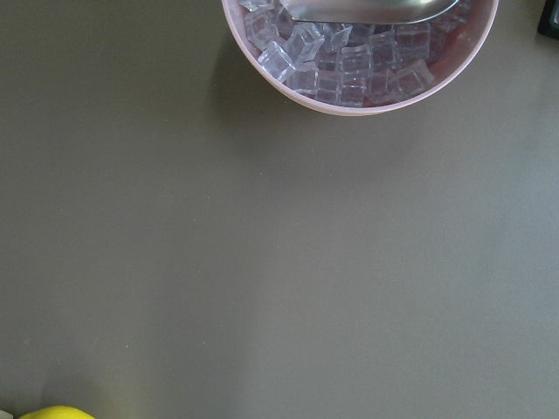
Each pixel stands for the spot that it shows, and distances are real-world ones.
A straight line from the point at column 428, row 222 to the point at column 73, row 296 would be 33.7 centimetres long.
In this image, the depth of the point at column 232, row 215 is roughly 37.7 centimetres.
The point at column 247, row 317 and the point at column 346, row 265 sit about 10.3 centimetres from each other.
